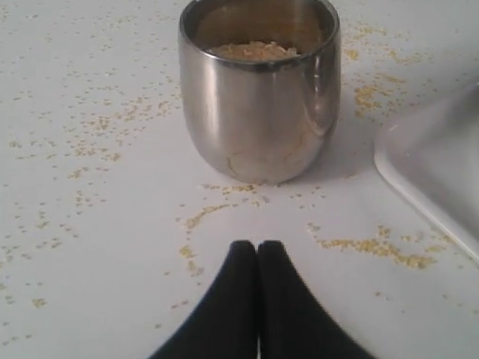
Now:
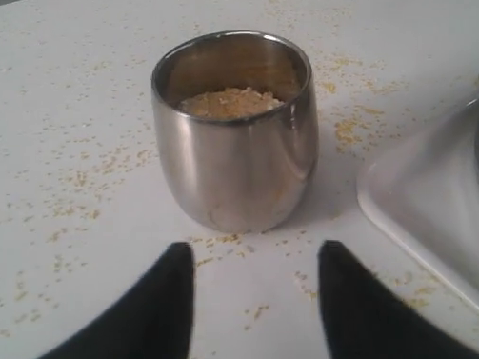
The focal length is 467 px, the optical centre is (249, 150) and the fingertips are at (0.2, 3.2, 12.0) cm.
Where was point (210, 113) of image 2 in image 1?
[236, 58]
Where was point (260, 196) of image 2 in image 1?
[279, 146]
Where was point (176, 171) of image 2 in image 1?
[199, 115]
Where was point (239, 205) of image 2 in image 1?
[259, 152]
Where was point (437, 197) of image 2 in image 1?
[453, 164]
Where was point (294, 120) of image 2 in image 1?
[318, 77]
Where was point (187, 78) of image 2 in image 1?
[213, 29]
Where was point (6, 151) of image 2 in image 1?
[30, 93]
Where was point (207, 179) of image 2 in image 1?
[229, 124]
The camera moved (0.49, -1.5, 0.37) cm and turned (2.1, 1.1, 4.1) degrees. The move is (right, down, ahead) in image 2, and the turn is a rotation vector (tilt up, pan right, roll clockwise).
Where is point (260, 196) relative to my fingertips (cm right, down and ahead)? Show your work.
Match in image 1: (279, 146)
Lens distortion: small
Without the rotation = (279, 146) rotated by (-2.1, -1.1, -4.1) degrees = (270, 161)
Shift in y = 161 − 196 = -35 px
Pixels from centre = 161 − 150 = 11 px
Depth = (focal length × move down − pixels from centre × move ahead) / shift = (467 × (-1.5) − 11 × 0.37) / (-35) = (-700.5 − 4.07) / (-35) = -704.57 / (-35) = 20.1 cm
Right of the camera = (x − centre x) × depth / focal length = (260 − 249) × 20.1 / 467 = 0.5 cm
Down from the camera = (y − centre y) × depth / focal length = (196 − 150) × 20.1 / 467 = 2.0 cm
From the fingertips = (right, down, depth) − fingertips = (0.5, 2.0, 20.1) − (0.2, 3.2, 12.0) = (0.3, -1.2, 8.1) cm
Between the fingers? no
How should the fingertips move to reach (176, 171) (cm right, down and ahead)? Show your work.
Match in image 1: (199, 115)
Lens distortion: small
Without the rotation = (199, 115) rotated by (-2.1, -1.1, -4.1) degrees = (188, 136)
Shift in y = 136 − 171 = -35 px
Pixels from centre = 136 − 150 = -14 px
Depth = (focal length × move down − pixels from centre × move ahead) / shift = (467 × (-1.5) − (-14) × 0.37) / (-35) = (-700.5 − (-5.18)) / (-35) = -695.32 / (-35) = 19.9 cm
Right of the camera = (x − centre x) × depth / focal length = (176 − 249) × 19.9 / 467 = -3.1 cm
Down from the camera = (y − centre y) × depth / focal length = (171 − 150) × 19.9 / 467 = 0.9 cm
From the fingertips = (right, down, depth) − fingertips = (-3.1, 0.9, 19.9) − (0.2, 3.2, 12.0) = (-3.3, -2.3, 7.9) cm
Between the fingers? no
